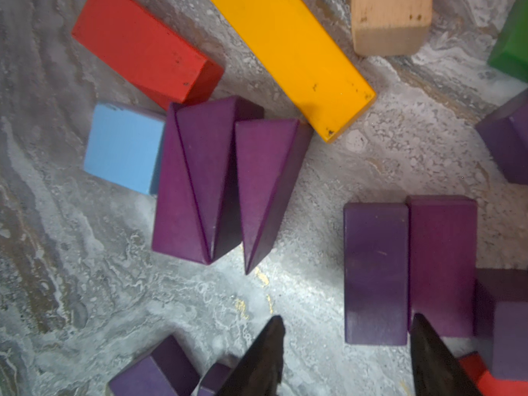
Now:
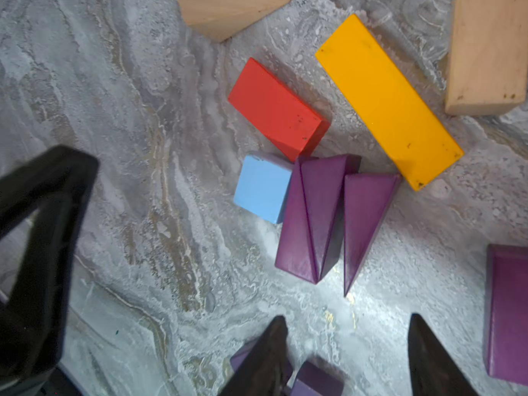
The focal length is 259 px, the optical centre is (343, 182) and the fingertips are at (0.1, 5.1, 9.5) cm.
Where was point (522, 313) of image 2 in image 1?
[440, 263]
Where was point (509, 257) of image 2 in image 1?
[425, 204]
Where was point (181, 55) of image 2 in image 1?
out of view
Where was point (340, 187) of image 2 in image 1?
[230, 139]
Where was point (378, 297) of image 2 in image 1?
[296, 272]
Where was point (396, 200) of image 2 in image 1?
[309, 157]
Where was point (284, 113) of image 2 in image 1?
[155, 52]
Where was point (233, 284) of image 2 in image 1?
[111, 286]
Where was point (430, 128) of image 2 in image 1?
[336, 65]
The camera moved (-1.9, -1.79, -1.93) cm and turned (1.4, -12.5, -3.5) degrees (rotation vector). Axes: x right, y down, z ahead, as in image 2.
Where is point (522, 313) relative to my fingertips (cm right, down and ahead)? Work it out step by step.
In image 1: (440, 263)
Lens distortion: small, but non-square pixels can throw off triangulation
Depth by eye ~ 12.1 cm
Right of the camera ~ 8.4 cm
Down from the camera ~ 5.7 cm
From the fingertips = (right, down, depth) - fingertips = (8.4, 5.7, 12.1) - (0.1, 5.1, 9.5) = (8.3, 0.6, 2.6) cm
Between the fingers? no
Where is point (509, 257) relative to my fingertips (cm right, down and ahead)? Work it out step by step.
In image 1: (425, 204)
Lens distortion: small, but non-square pixels can throw off triangulation
Depth by eye ~ 12.1 cm
Right of the camera ~ 7.8 cm
Down from the camera ~ 3.2 cm
From the fingertips = (right, down, depth) - fingertips = (7.8, 3.2, 12.1) - (0.1, 5.1, 9.5) = (7.7, -1.9, 2.6) cm
Between the fingers? no
